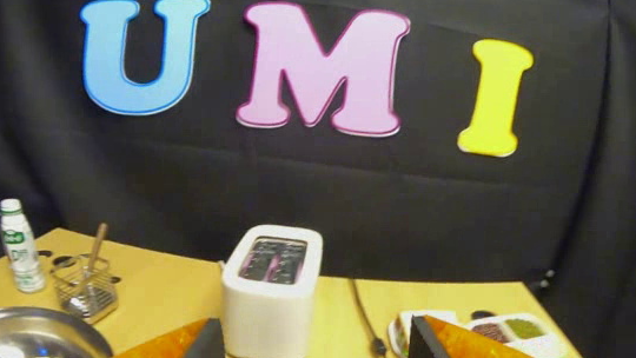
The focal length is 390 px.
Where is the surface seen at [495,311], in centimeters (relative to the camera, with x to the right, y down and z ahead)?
(35.3, 30.6, 66.0)

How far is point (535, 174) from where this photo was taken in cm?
88.3

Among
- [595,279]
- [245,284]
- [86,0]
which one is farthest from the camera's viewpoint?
[595,279]

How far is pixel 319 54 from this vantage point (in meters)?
0.81

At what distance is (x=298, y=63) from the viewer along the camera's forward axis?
810 millimetres

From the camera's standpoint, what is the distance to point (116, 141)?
82.8cm

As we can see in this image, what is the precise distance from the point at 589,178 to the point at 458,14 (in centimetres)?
62.6

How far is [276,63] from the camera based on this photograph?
809 millimetres

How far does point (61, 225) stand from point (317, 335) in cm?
74.7

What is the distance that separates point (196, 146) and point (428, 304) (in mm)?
642

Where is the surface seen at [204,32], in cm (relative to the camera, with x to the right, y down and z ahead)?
(-26.1, -37.7, 78.2)

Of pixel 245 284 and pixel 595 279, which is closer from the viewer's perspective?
pixel 245 284

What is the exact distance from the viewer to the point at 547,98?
0.83 m

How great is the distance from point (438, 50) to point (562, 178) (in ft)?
1.73

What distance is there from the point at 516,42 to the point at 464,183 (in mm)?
424

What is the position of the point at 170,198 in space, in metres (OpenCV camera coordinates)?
(-0.361, 0.058, 0.882)

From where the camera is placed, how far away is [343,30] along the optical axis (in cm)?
79.3

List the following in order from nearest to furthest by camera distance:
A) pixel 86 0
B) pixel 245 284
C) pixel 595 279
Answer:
pixel 245 284
pixel 86 0
pixel 595 279

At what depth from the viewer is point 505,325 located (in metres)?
0.58

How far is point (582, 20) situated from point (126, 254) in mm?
1363

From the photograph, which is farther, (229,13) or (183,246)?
(183,246)

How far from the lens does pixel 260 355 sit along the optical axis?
1.630ft

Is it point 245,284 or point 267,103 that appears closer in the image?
point 245,284
